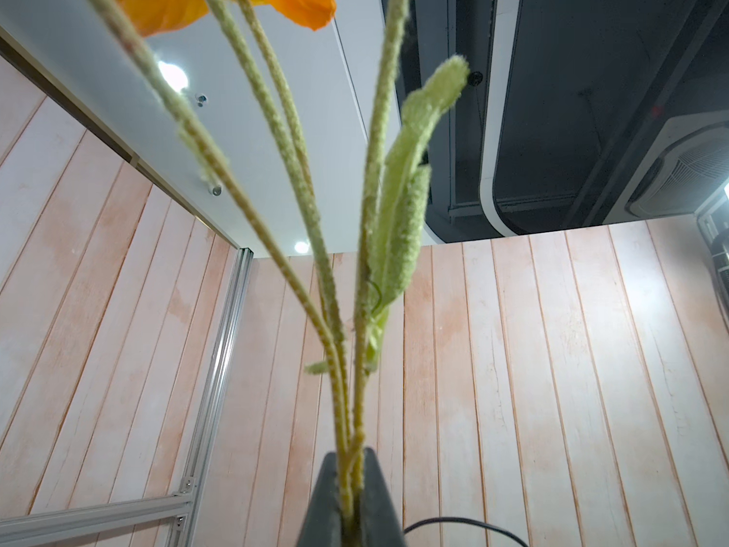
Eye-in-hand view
How far back from the lens is pixel (x=197, y=288)? Answer in centimetres. about 75.1 cm
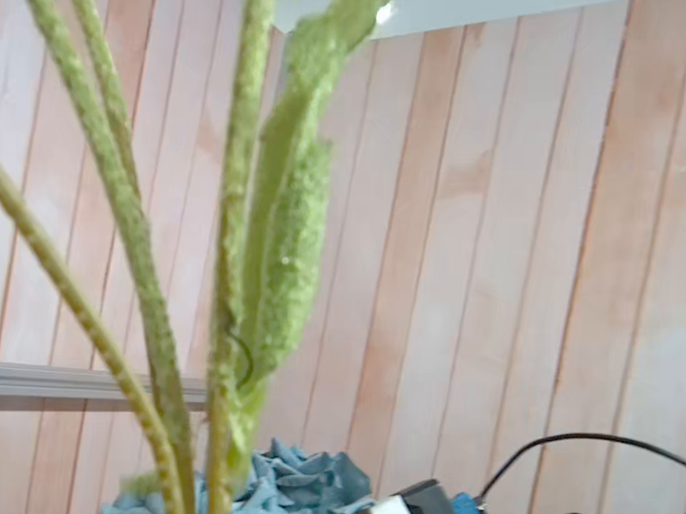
How far back from the lens is pixel (x=136, y=41)? Answer in centimetres. about 71.2 cm
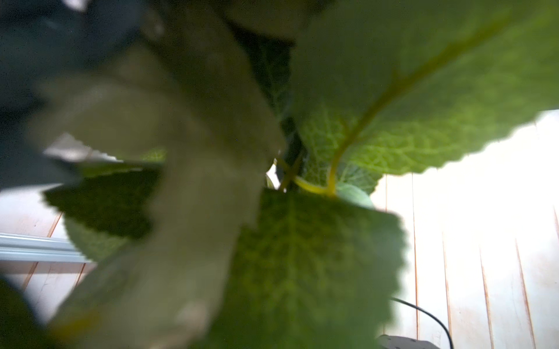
How far back from the lens is pixel (x=445, y=173)? Answer in centimetres. about 59.8 cm
